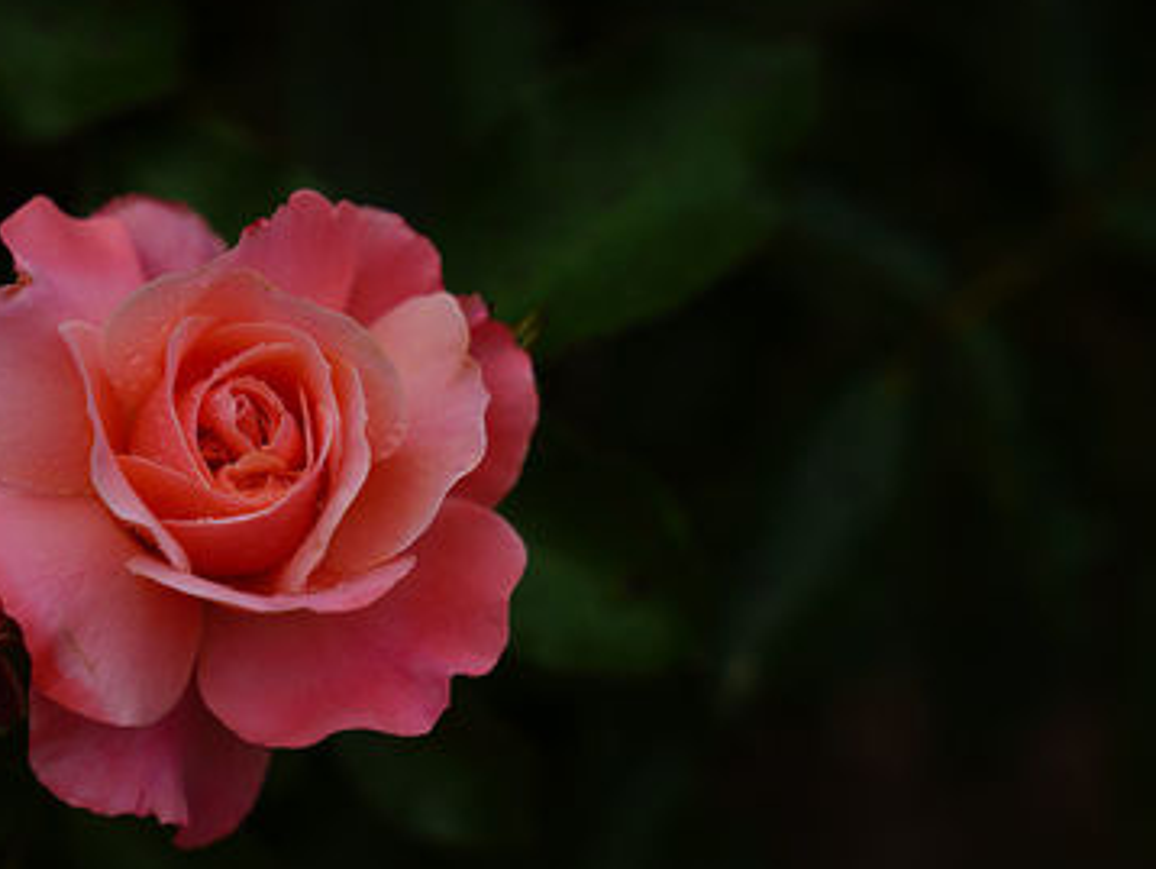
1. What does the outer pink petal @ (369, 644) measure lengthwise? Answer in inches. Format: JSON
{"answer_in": 1.7}
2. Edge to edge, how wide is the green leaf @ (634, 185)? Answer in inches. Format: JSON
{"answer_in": 1.7}
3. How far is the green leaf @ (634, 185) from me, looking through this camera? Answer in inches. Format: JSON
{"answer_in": 14.4}
